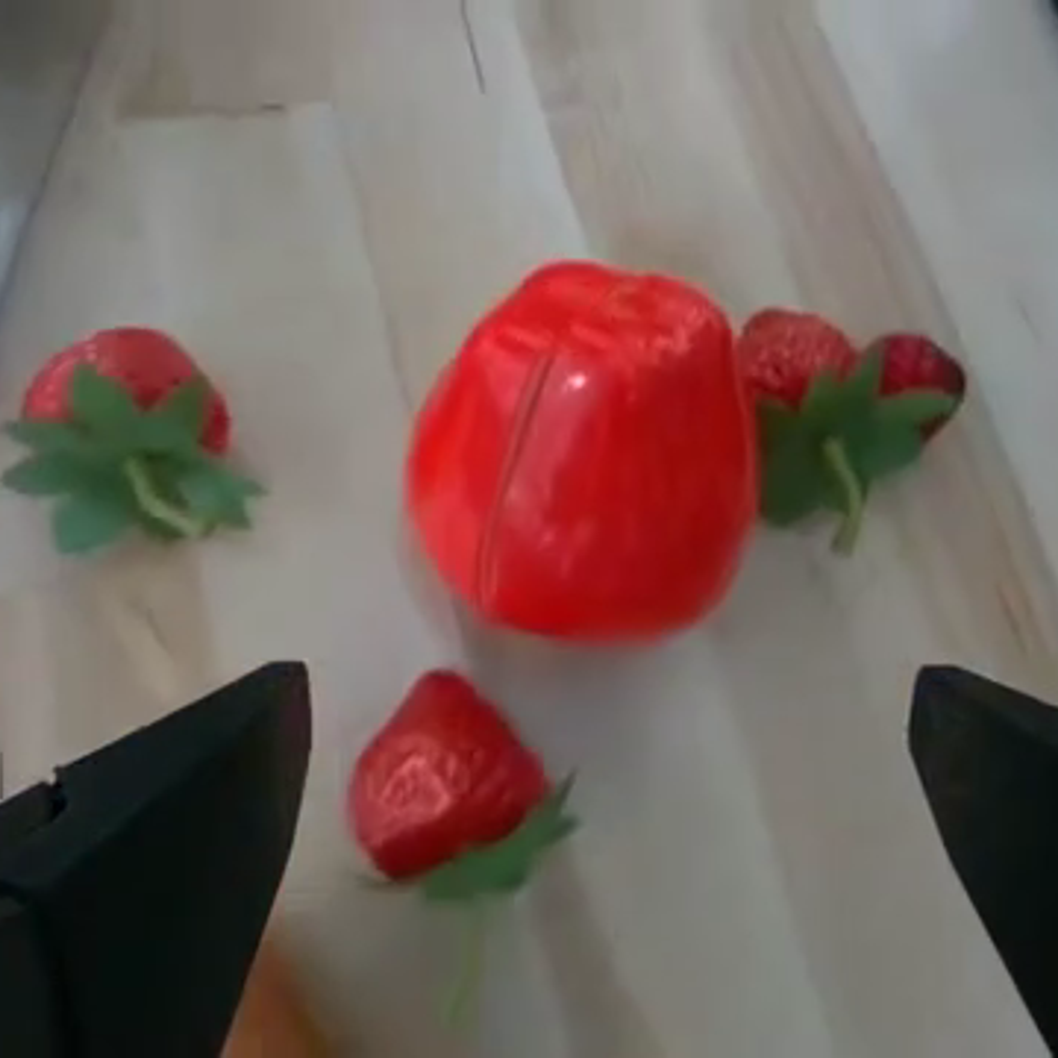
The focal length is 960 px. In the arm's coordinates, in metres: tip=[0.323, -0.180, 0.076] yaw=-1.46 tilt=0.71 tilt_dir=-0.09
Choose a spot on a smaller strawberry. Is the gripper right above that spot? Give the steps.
Smaller strawberry: at (451, 780)
Where the gripper would land: (540, 754)
Gap right in the picture: about -0.015 m
Gap up in the picture: about -0.004 m
Picture right, in the arm's axes = (cos(yaw), sin(yaw)) = (cos(-1.46), sin(-1.46)) = (0.111, -0.994)
Picture up, in the arm's axes = (-sin(yaw), cos(yaw)) = (0.994, 0.111)
Move = gap right * picture right + gap up * picture up = -0.015 * (0.111, -0.994) + (-0.004) * (0.994, 0.111) = (-0.006, 0.014) m
Goal = tip + move = (0.323, -0.180) + (-0.006, 0.014) = (0.317, -0.166) m
Distance to move = sqrt((-0.006)^2 + 0.014^2) = 0.015 m
Lined up (within 0.02 m)? 0.015 < 0.02, so yes
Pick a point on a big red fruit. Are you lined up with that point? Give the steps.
Big red fruit: at (580, 445)
Where the gripper would land: (540, 754)
Gap right in the picture: about 0.000 m
Gap up in the picture: about 0.040 m
Picture right, in the arm's axes = (cos(yaw), sin(yaw)) = (cos(-1.46), sin(-1.46)) = (0.111, -0.994)
Picture up, in the arm's axes = (-sin(yaw), cos(yaw)) = (0.994, 0.111)
Move = gap right * picture right + gap up * picture up = 0.000 * (0.111, -0.994) + 0.040 * (0.994, 0.111) = (0.040, 0.004) m
Goal = tip + move = (0.323, -0.180) + (0.040, 0.004) = (0.363, -0.176) m
Distance to move = sqrt(0.040^2 + 0.004^2) = 0.040 m
Lined up (within 0.02 m)? 0.040 >= 0.02, so no
